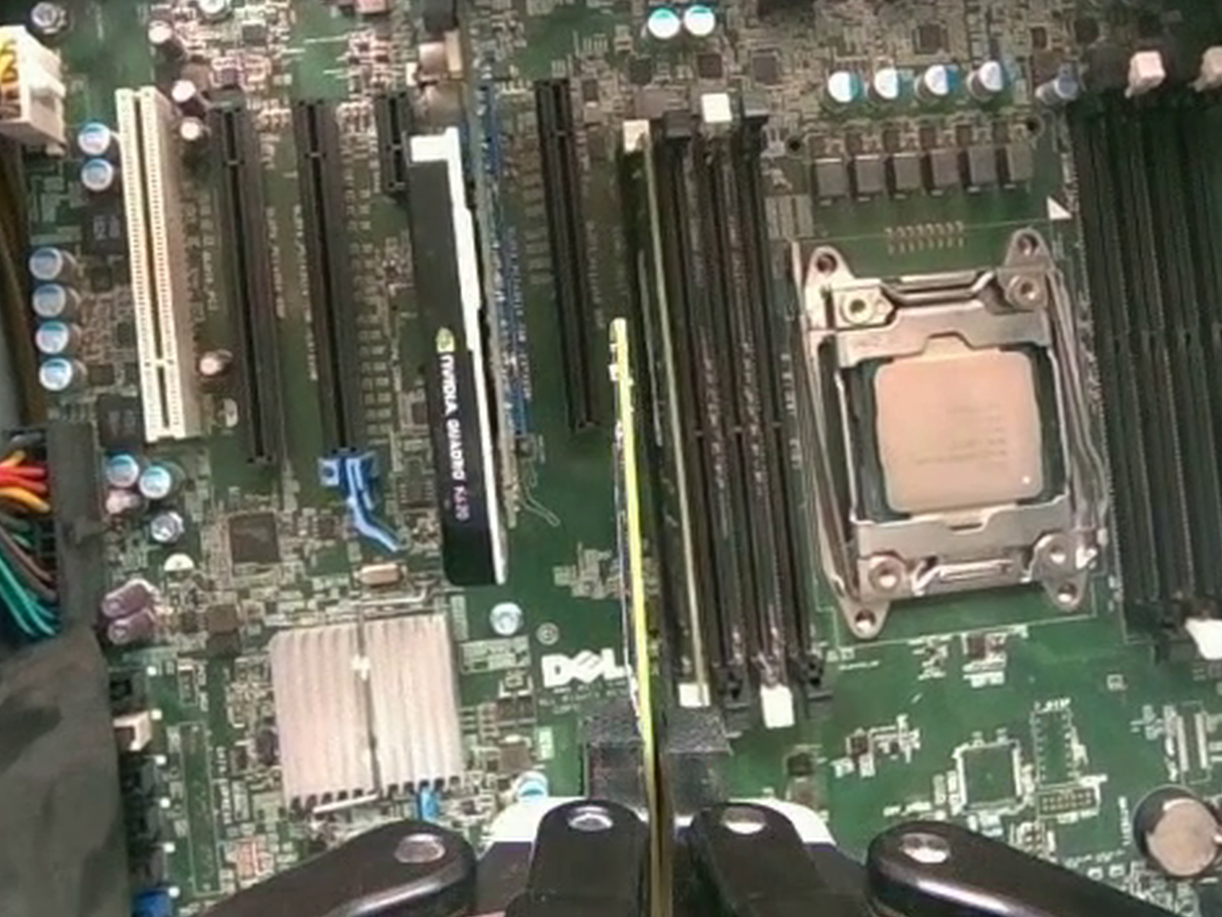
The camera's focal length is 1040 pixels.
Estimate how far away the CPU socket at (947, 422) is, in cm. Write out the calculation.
Real span: about 8.3 cm
Endpoints: (927, 276), (971, 588)
Span in pixels = sqrt((971 - 927)^2 + (588 - 276)^2) = 315 px
Depth = focal length * real span / span in pixels = 1040 * 8.3 / 315 = 27.4 cm
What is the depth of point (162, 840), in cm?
25.7
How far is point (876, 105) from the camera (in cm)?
27.4
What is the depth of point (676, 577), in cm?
26.3
